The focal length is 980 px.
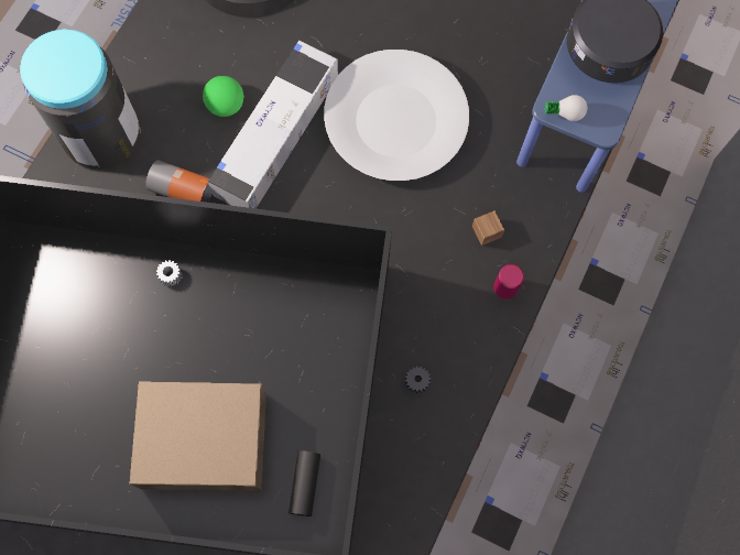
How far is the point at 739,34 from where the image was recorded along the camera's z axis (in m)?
2.062

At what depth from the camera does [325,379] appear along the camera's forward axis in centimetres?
97.1

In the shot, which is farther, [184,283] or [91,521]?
[184,283]

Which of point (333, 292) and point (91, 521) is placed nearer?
point (91, 521)

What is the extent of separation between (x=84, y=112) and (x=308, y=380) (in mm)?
333

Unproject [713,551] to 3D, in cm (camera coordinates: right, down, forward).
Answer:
(32.4, 25.8, 91.5)

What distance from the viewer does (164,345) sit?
98.0 centimetres

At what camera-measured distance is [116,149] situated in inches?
39.63

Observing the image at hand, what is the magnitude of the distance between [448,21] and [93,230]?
0.452 meters

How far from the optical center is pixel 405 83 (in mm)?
1068

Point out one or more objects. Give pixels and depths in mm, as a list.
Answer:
- cylinder (304, 483): 919 mm
- jar (80, 98): 901 mm
- plate (396, 115): 1057 mm
- ball (222, 96): 1021 mm

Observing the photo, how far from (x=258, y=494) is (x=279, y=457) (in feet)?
0.132

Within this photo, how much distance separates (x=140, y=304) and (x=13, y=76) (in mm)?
1214

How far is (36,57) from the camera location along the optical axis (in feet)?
2.985

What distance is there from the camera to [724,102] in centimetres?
201.3

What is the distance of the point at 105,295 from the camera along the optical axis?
39.15 inches

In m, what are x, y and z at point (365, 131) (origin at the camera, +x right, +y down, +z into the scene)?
(-0.005, -0.157, 1.051)
